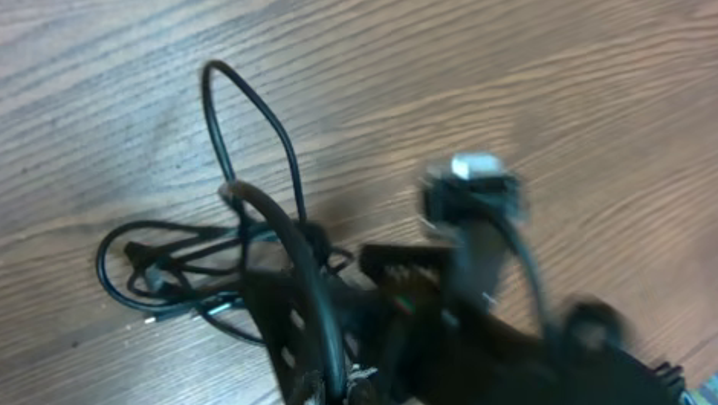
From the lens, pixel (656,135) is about 0.554m away.
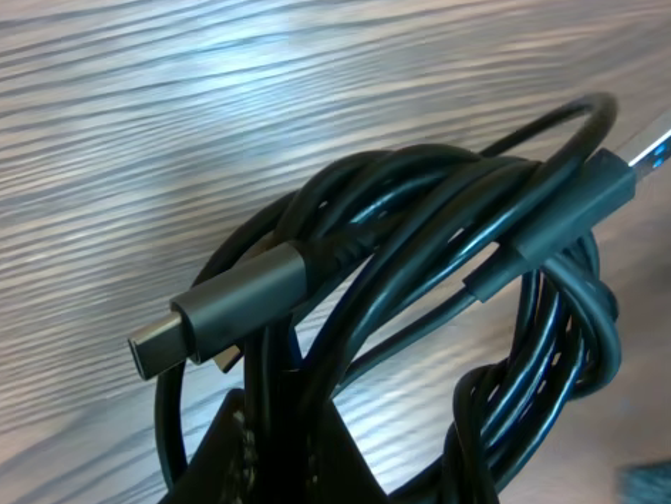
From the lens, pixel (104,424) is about 0.188m away.
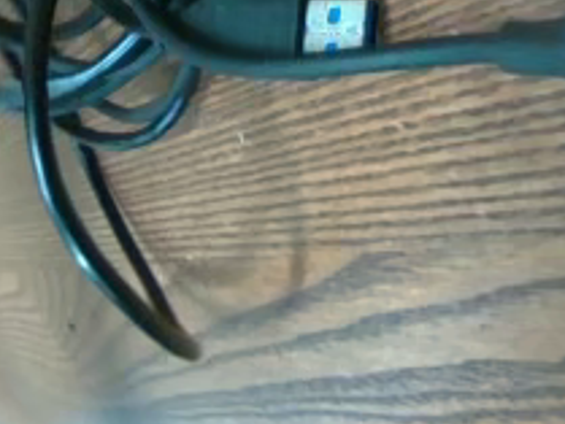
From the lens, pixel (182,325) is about 0.292m away.
